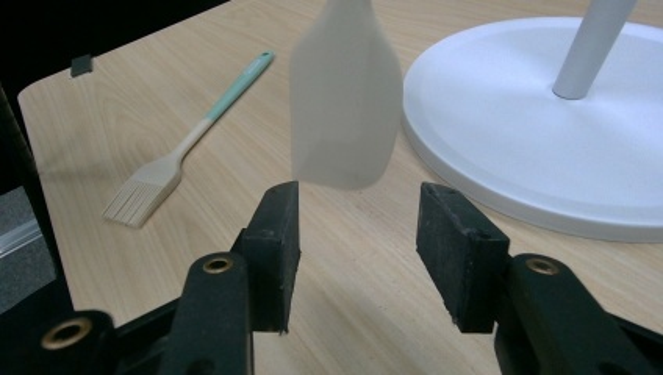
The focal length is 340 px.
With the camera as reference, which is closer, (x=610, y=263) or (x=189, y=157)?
(x=610, y=263)

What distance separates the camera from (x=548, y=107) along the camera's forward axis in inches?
8.14

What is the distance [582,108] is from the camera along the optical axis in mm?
202

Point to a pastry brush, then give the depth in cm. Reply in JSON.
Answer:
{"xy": [180, 157], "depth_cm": 23.6}

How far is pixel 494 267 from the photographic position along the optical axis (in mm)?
72

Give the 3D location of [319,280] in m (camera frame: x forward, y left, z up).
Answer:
(0.164, 0.005, -0.045)

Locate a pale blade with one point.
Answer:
(344, 100)

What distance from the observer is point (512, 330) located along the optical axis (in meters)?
0.07

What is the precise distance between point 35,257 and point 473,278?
51.53 inches

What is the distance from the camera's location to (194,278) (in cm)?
6.4

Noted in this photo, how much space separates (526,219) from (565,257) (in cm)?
2.3

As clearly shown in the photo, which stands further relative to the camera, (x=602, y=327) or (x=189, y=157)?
(x=189, y=157)

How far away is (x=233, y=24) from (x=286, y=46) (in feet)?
0.34

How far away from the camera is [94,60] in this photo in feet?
1.24

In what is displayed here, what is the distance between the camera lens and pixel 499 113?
0.687 ft

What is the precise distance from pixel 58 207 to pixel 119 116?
0.324ft

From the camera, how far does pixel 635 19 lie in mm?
279

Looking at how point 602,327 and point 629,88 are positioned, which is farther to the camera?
point 629,88

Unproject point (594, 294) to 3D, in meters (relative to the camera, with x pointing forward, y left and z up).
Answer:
(0.142, -0.111, -0.045)
